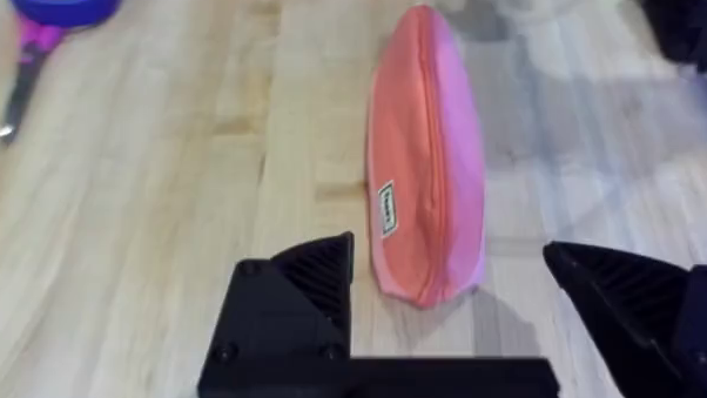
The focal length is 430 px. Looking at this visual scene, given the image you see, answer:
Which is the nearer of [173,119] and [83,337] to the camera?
[83,337]

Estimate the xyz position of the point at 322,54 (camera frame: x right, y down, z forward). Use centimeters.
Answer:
(-2.8, -13.2, 39.3)

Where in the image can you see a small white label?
[388,209]

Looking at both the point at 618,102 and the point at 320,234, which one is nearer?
the point at 320,234

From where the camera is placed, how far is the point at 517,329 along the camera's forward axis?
0.979 ft

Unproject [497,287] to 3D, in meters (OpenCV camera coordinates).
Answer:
(0.105, 0.064, 0.310)

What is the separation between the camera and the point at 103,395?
0.278m

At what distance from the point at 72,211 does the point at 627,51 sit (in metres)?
0.502

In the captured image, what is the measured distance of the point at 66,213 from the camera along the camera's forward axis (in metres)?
0.326

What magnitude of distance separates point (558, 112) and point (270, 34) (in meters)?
0.268

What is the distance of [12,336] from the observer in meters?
0.291

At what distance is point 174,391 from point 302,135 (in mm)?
209

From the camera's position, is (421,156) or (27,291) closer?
(421,156)

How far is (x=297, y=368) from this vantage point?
11.3 centimetres

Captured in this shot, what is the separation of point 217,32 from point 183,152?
12.8cm

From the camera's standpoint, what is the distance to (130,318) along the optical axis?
29.6 centimetres

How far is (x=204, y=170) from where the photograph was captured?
342mm

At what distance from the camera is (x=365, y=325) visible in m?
0.297
